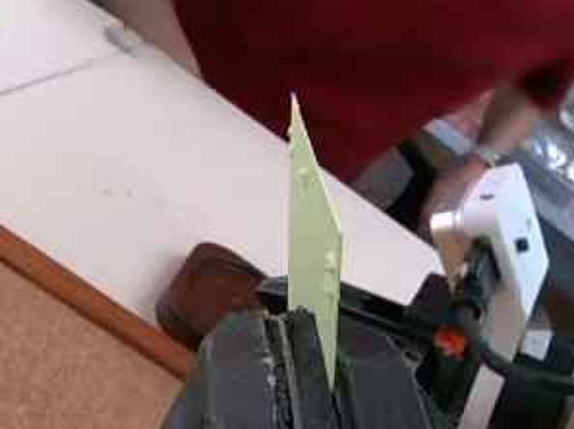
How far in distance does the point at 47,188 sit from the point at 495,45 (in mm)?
586

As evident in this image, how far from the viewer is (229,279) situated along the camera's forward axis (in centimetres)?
37.6

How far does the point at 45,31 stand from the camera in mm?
516

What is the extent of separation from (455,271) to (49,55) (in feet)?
1.04

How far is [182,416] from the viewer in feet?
0.23

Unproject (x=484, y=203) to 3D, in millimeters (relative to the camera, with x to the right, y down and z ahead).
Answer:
(71, -3, 288)

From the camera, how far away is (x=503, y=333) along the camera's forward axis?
11.74 inches

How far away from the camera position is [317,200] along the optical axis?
0.347 feet

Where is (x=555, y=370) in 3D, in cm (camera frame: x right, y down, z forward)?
(10.7, 6.3, 31.1)

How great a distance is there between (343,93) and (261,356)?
0.77m

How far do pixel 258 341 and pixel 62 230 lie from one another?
272 millimetres

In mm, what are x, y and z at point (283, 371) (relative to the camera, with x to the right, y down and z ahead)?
(0, 16, 77)

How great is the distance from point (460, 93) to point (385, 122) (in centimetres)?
8.7

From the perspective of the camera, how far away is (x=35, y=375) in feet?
0.79

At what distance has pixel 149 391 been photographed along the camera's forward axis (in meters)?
0.27

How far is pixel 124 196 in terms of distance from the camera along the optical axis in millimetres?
396

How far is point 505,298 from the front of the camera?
0.29 metres

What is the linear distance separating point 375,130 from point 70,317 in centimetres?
63.3
